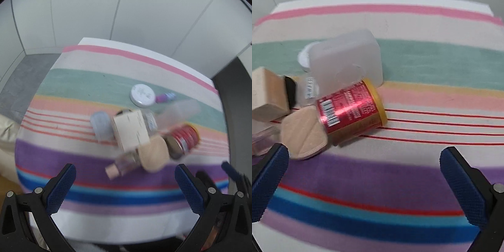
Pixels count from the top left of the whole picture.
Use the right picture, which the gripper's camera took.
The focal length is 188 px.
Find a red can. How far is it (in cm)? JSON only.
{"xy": [352, 111], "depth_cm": 18.4}
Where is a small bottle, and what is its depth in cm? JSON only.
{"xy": [259, 144], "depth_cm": 21.4}
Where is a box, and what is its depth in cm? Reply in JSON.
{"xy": [263, 96], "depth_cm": 20.4}
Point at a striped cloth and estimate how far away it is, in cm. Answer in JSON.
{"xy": [423, 176], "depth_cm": 18.7}
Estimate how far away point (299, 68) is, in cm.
28.4
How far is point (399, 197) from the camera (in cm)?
17.8
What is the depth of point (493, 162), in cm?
18.0
